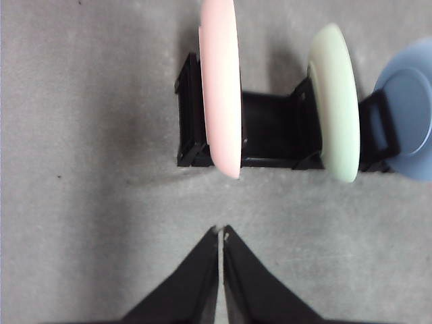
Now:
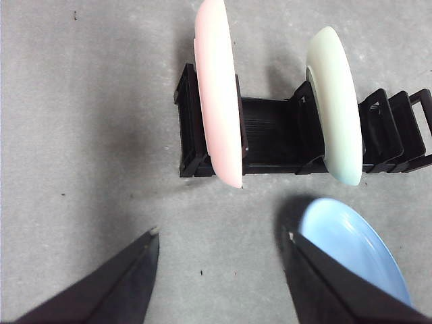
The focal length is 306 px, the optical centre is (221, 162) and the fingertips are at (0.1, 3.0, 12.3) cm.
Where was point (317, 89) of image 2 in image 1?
[318, 87]
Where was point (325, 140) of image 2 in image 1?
[322, 137]
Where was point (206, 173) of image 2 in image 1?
[204, 163]
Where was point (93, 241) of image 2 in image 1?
[88, 224]
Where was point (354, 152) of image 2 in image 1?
[351, 151]
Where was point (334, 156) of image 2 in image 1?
[331, 154]
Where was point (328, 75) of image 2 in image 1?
[329, 74]
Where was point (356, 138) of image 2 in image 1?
[354, 137]
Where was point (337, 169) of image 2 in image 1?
[333, 166]
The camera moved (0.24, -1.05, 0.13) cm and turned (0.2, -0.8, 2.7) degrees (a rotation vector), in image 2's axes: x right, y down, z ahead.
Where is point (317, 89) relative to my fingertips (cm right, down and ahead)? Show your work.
In image 1: (318, 87)
Lens distortion: small
Corrected for the turn = (318, 87) rotated by (-0.2, 0.8, -2.7) degrees = (319, 83)
Parallax in y = 83 - 89 = -6 px, too small to triangulate
Depth: about 34.1 cm
Right of the camera = (x - centre x) * depth / focal length = (317 - 221) * 34.1 / 306 = 10.7 cm
Down from the camera = (y - centre y) * depth / focal length = (89 - 162) * 34.1 / 306 = -8.1 cm
Offset = (right, down, depth) - fingertips = (10.7, -8.1, 34.1) - (0.1, 3.0, 12.3) = (10.6, -11.1, 21.8) cm
Between the fingers? no
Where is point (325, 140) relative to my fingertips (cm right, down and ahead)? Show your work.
In image 1: (322, 137)
Lens distortion: small
Corrected for the turn = (322, 137) rotated by (-0.2, 0.8, -2.7) degrees = (325, 133)
Parallax in y = 133 - 140 = -7 px, too small to triangulate
Depth: about 35.4 cm
Right of the camera = (x - centre x) * depth / focal length = (325 - 221) * 35.4 / 306 = 12.0 cm
Down from the camera = (y - centre y) * depth / focal length = (140 - 162) * 35.4 / 306 = -2.5 cm
Offset = (right, down, depth) - fingertips = (12.0, -2.5, 35.4) - (0.1, 3.0, 12.3) = (11.9, -5.5, 23.1) cm
Between the fingers? no
